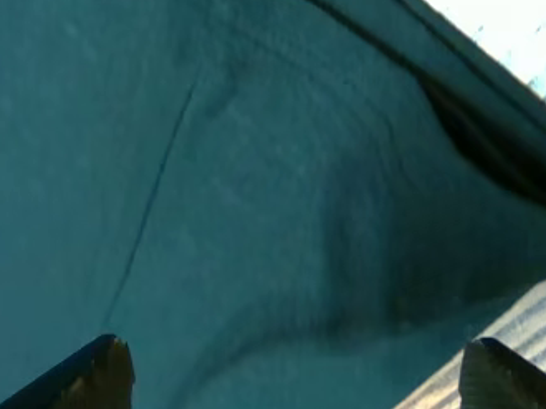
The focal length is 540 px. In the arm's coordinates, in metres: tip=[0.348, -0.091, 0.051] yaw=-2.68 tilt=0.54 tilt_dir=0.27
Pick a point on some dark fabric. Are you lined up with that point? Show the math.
Dark fabric: pixel (164, 143)
Spot straight below the gripper: (410, 236)
Error right in the picture: about -0.089 m
Error up in the picture: about 0.012 m
Picture right, in the arm's axes = (cos(yaw), sin(yaw)) = (cos(-2.68), sin(-2.68)) = (-0.895, -0.445)
Picture up, in the arm's axes = (-sin(yaw), cos(yaw)) = (0.445, -0.895)
Move = error right * picture right + error up * picture up = -0.089 * (-0.895, -0.445) + 0.012 * (0.445, -0.895) = (0.085, 0.029) m
Target = tip + move = (0.348, -0.091) + (0.085, 0.029) = (0.433, -0.062) m
Length of the move = sqrt(0.085^2 + 0.029^2) = 0.090 m
Lined up (within 0.02 m)? 0.090 >= 0.02, so no
